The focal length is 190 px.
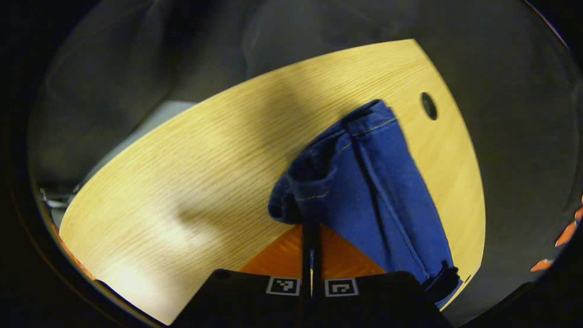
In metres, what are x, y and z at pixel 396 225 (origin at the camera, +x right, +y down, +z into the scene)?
(0.119, 0.085, 0.185)

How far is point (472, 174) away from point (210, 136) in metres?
0.476

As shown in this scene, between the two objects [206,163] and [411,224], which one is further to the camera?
[411,224]

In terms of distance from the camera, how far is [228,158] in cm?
15.2

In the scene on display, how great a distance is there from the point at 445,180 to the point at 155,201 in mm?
374

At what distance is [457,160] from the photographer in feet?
0.820

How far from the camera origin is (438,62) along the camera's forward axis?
0.271 metres

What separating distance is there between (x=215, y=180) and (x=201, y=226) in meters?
0.046

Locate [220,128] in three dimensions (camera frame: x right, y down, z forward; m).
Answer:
(-0.061, -0.033, 0.152)

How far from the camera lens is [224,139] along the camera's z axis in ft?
0.498

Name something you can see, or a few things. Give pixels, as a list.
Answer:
- cuffs (313,182)

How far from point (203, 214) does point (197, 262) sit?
5.4cm

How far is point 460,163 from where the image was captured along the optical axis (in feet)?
0.833

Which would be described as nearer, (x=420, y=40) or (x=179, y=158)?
(x=179, y=158)

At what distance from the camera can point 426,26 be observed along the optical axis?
219mm

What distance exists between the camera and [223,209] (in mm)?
146

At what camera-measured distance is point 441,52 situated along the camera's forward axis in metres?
0.247

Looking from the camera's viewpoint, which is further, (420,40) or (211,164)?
(420,40)
